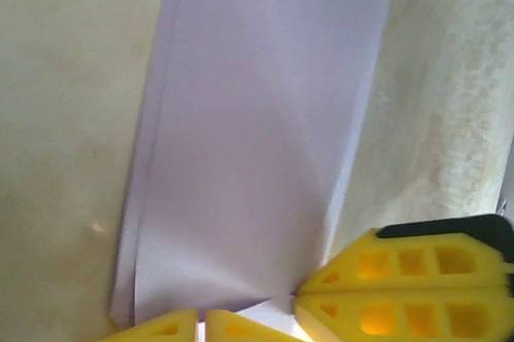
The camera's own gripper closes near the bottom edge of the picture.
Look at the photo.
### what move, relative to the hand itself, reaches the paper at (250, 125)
right by 1.2 cm, up by 3.8 cm, forward by 3.1 cm

